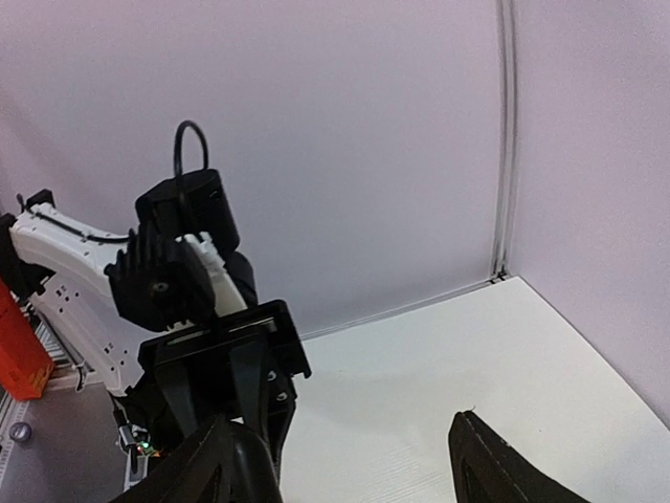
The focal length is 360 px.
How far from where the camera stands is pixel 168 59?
0.456 m

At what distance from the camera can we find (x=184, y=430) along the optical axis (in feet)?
0.503

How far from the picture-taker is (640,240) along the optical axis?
1.334ft

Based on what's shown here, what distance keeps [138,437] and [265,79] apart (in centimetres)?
58.7

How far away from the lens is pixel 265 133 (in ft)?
1.824

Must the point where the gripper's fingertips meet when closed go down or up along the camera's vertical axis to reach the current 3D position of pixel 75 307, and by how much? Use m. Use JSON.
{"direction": "down", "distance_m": 0.023}

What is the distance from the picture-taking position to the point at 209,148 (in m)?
0.542

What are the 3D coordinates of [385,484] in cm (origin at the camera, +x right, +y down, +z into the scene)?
(6.8, 32.4, 42.0)

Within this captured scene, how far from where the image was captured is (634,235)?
0.416m

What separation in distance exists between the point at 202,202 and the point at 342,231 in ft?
1.496

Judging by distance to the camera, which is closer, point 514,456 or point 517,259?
point 514,456

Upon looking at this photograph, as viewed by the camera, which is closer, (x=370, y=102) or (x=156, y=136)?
(x=156, y=136)

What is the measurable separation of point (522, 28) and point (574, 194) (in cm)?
32.0

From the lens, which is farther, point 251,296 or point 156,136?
point 156,136

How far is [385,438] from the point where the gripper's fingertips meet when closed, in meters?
0.460

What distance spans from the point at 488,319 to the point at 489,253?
0.200 m

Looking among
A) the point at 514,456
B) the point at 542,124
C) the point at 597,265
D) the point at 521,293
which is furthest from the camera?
the point at 521,293

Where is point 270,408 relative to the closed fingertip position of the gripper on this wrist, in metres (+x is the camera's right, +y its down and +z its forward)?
(-0.040, 0.040, 0.101)

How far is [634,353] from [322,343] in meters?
0.584

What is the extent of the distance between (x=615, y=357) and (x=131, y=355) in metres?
0.798

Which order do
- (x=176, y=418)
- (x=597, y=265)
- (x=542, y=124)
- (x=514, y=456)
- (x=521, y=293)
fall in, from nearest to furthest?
(x=514, y=456)
(x=176, y=418)
(x=597, y=265)
(x=542, y=124)
(x=521, y=293)

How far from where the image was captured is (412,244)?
73.4 centimetres

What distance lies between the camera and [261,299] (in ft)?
2.303

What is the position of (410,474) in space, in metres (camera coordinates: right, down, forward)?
(0.104, 0.314, 0.427)

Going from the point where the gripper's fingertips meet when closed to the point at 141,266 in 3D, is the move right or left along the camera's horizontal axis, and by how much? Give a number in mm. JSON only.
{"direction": "left", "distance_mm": 83}

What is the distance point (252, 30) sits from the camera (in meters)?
0.470

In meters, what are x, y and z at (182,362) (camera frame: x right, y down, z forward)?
(-0.086, 0.063, 0.181)
